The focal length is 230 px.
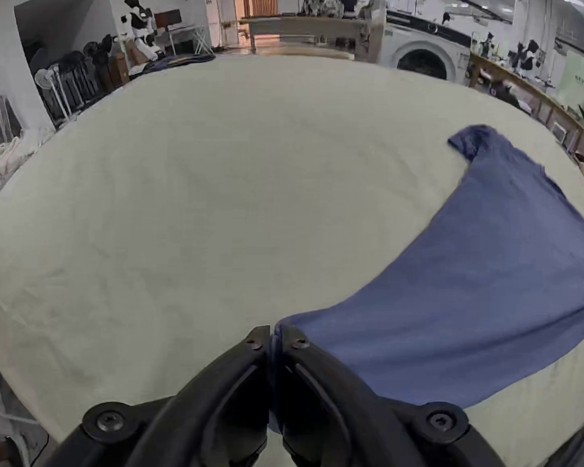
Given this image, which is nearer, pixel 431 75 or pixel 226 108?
pixel 226 108

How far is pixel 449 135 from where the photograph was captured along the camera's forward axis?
1.139 ft

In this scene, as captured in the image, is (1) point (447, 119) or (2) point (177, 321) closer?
(2) point (177, 321)

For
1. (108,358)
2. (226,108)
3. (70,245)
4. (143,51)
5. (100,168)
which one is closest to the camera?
(108,358)

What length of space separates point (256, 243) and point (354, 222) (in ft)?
0.309

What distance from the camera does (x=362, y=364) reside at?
143 mm

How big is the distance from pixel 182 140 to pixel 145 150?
58 mm

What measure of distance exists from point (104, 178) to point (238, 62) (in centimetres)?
64.2

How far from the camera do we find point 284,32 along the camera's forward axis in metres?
1.118

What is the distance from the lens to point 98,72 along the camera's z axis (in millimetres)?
2408

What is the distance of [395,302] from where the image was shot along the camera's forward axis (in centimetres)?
17.0

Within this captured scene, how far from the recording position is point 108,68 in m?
2.477

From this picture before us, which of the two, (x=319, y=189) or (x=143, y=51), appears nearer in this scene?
(x=319, y=189)

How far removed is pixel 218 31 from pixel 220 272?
21.284 ft

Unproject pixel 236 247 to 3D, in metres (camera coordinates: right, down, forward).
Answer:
(-0.047, 0.012, 0.190)

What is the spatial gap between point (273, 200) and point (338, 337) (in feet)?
0.455

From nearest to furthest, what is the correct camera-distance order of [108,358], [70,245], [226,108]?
[108,358]
[70,245]
[226,108]

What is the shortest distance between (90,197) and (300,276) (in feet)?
0.918

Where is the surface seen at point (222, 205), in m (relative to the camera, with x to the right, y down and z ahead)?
(-0.068, -0.027, 0.217)

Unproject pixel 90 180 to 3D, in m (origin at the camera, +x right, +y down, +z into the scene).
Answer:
(-0.285, -0.074, 0.237)

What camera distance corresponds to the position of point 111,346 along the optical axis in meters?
0.126

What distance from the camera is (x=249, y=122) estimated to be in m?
0.322

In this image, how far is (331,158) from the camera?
0.271 m
